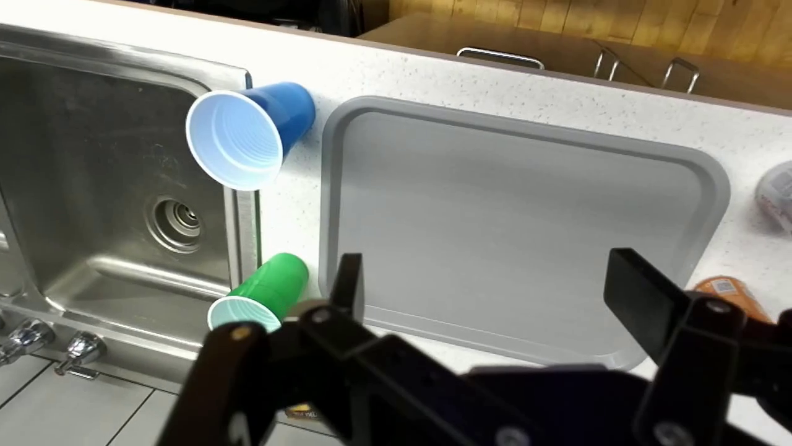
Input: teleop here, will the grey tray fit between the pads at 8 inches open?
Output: no
